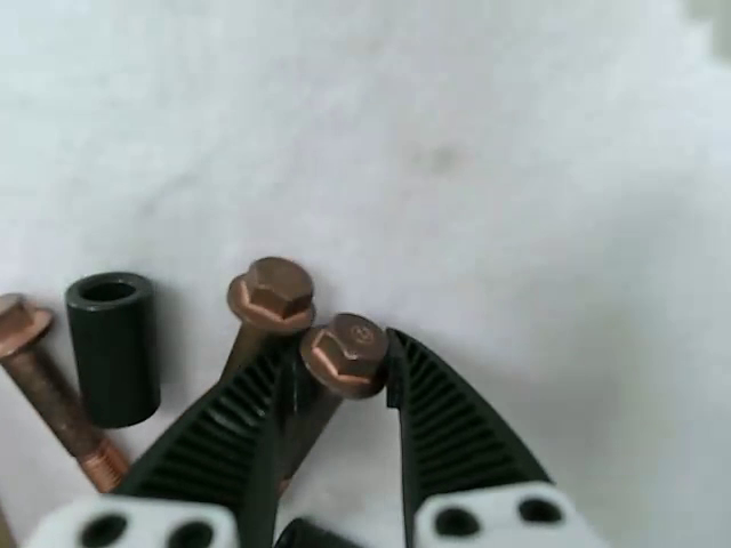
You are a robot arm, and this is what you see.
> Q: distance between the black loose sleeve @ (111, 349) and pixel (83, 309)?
approx. 1.2 centimetres
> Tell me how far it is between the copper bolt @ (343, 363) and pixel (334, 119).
approx. 5.9 centimetres
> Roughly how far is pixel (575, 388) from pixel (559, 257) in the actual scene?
approx. 4.2 centimetres
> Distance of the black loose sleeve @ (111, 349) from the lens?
approx. 12.8 centimetres
